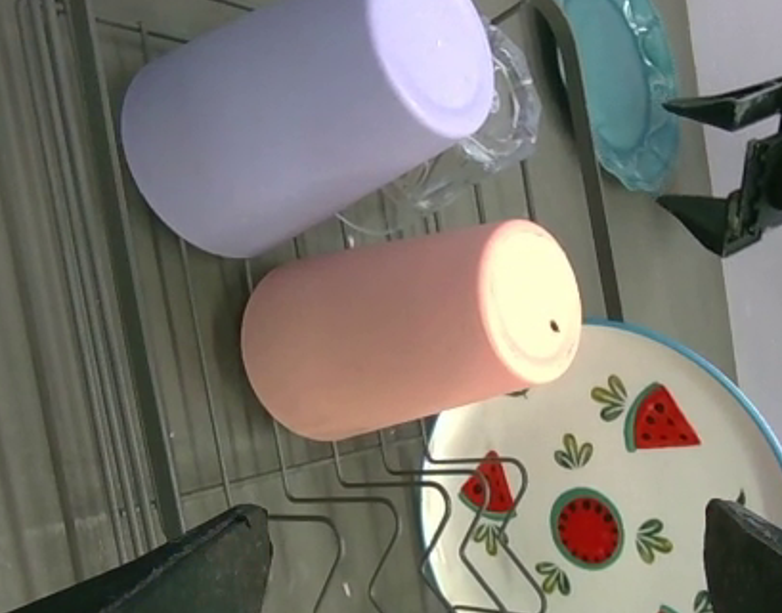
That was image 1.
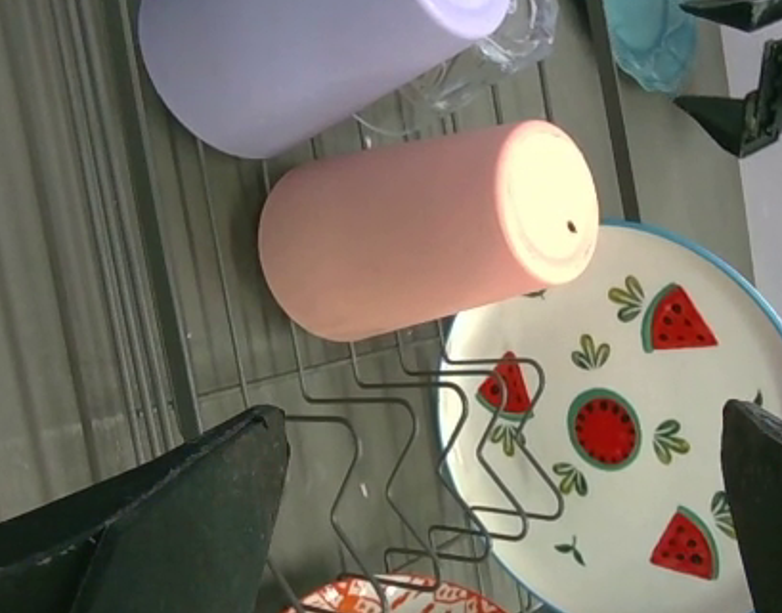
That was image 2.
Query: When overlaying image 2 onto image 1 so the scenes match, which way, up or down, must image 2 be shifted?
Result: down
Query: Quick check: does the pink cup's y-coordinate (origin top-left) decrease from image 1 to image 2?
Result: yes
